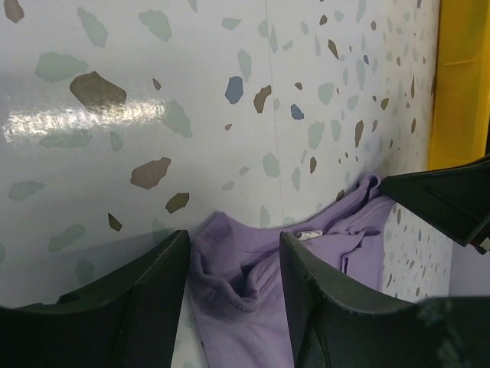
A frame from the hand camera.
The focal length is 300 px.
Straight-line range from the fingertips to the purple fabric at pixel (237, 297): 32 millimeters.
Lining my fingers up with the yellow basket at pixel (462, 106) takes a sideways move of 278 millimeters right.
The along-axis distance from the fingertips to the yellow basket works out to 241 millimeters.
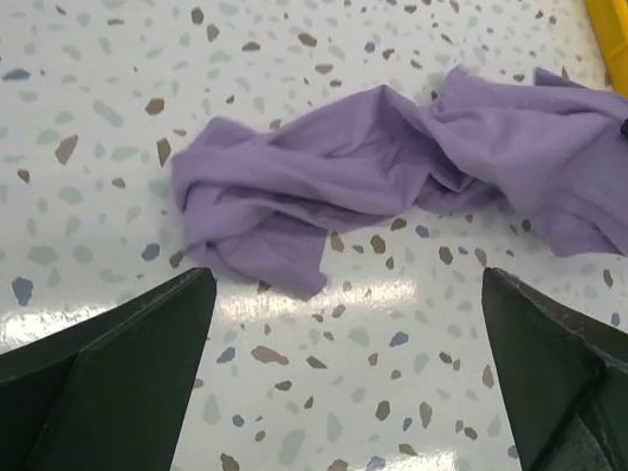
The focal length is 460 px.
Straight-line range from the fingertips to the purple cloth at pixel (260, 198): 256 millimeters.
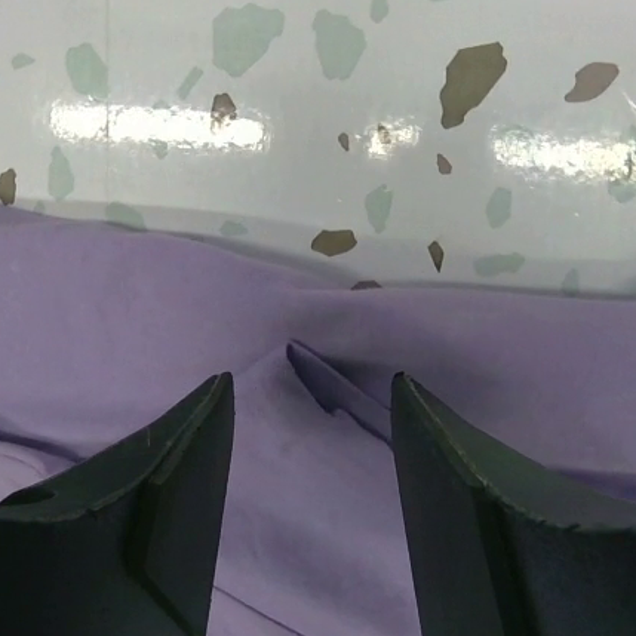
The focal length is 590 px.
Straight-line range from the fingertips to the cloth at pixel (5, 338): 131 millimeters.
